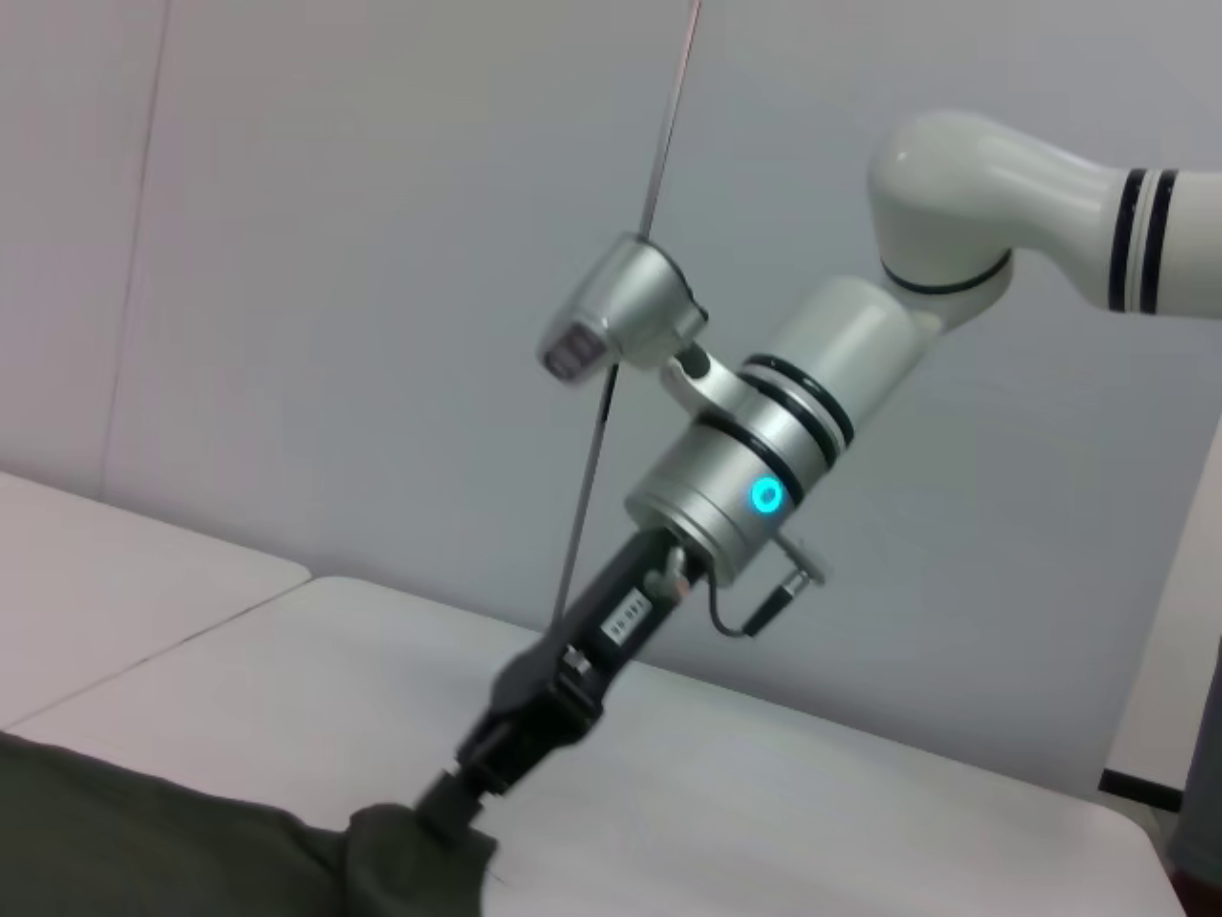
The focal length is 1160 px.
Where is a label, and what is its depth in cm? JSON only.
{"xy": [634, 606], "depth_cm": 47.3}
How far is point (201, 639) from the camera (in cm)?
68.8
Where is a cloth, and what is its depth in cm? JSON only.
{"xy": [100, 839], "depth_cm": 46.9}
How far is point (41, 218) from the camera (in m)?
0.846
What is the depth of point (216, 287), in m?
0.830
